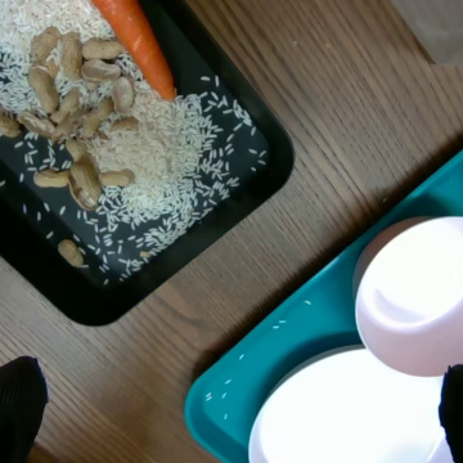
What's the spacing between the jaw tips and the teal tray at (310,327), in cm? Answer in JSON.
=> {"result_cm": 24.9}
